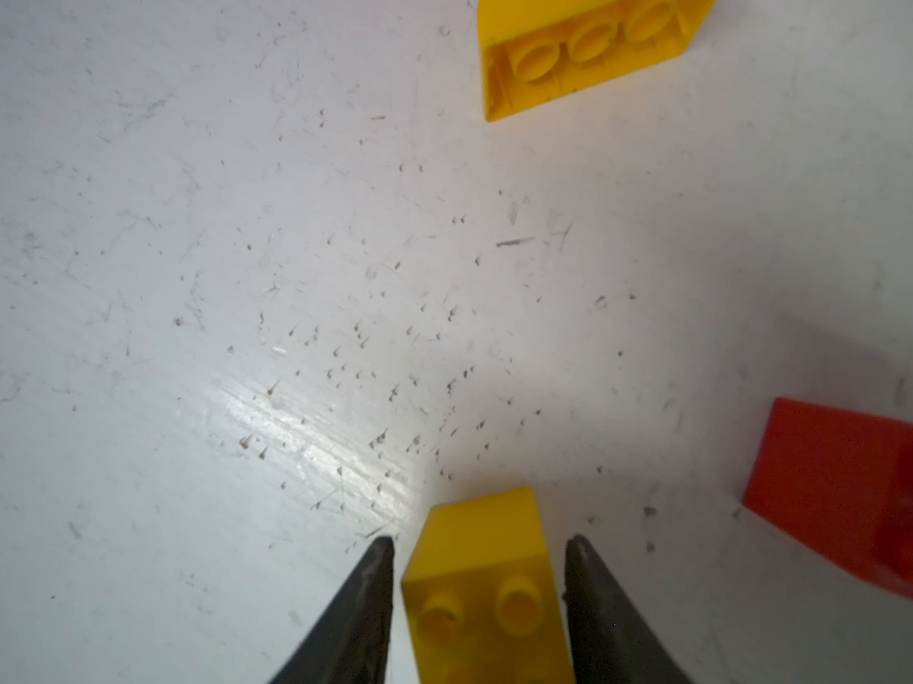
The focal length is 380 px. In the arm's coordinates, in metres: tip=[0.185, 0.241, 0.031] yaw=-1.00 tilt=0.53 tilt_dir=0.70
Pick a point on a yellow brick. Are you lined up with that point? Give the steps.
Yellow brick: at (480, 602)
Going straight down, the gripper lands at: (482, 557)
Error right in the picture ≈ 0.001 m
Error up in the picture ≈ 0.000 m
Picture right, in the arm's axes = (cos(yaw), sin(yaw)) = (cos(-1.00), sin(-1.00)) = (0.540, -0.841)
Picture up, in the arm's axes = (-sin(yaw), cos(yaw)) = (0.841, 0.540)
Move = error right · picture right + error up · picture up = 0.001 · (0.540, -0.841) + 0.000 · (0.841, 0.540) = (0.001, -0.001) m
New position = tip + move = (0.185, 0.241) + (0.001, -0.001) = (0.186, 0.240) m
Length of the move = √(0.001² + (-0.001)²) = 0.001 m
Lined up (within 0.02 m)? 0.001 < 0.02, so yes
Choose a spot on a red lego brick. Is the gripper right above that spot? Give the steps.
Red lego brick: at (911, 507)
Going straight down, the gripper lands at: (482, 557)
Error right in the picture ≈ 0.088 m
Error up in the picture ≈ 0.018 m
Picture right, in the arm's axes = (cos(yaw), sin(yaw)) = (cos(-1.00), sin(-1.00)) = (0.540, -0.841)
Picture up, in the arm's axes = (-sin(yaw), cos(yaw)) = (0.841, 0.540)
Move = error right · picture right + error up · picture up = 0.088 · (0.540, -0.841) + 0.018 · (0.841, 0.540) = (0.063, -0.064) m
New position = tip + move = (0.185, 0.241) + (0.063, -0.064) = (0.248, 0.177) m
Length of the move = √(0.063² + (-0.064)²) = 0.090 m
Lined up (within 0.02 m)? 0.090 ≥ 0.02, so no
